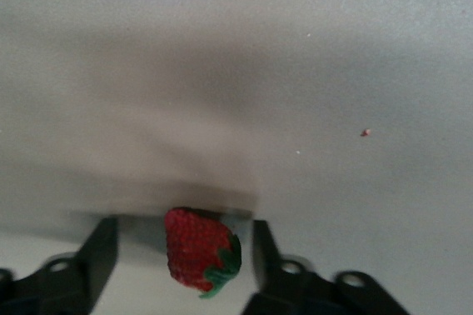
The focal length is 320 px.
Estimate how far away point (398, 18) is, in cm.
12.6
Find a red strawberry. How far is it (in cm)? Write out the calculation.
Location: (203, 248)
Edge pixels: (166, 229), (235, 276)
Size in pixels = √((235 - 166)² + (276 - 229)²) = 83 px
Physical size ≈ 3.6 cm
Depth = focal length × physical size / size in pixels = 320 × 3.6 / 83 = 13.9 cm
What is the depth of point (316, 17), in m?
0.125
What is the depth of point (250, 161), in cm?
14.6
